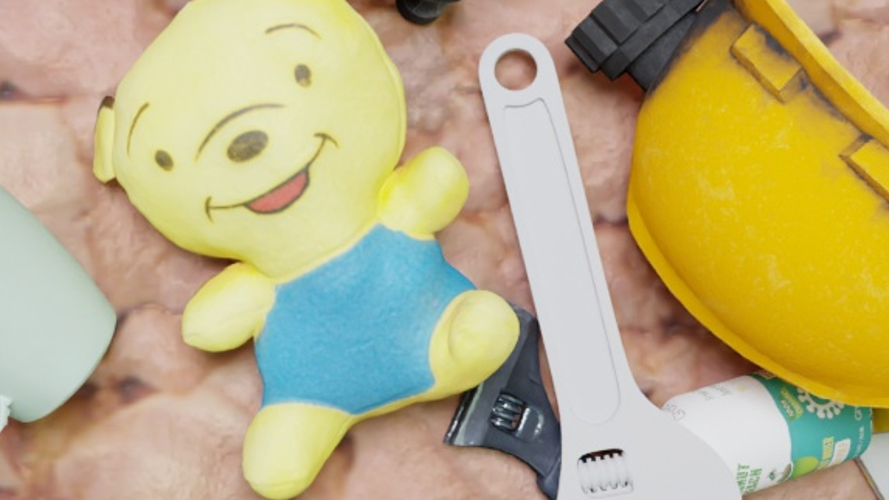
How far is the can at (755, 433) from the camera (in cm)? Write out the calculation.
Opposite edges: (663, 406), (872, 434)
Real size ≈ 10.4 cm
Size in pixels = √((872 - 663)² + (434 - 406)²) = 211 px
Focal length ≈ 1420 px
Depth = focal length · real size / size in pixels = 1420 · 10.4 / 211 = 70.0 cm
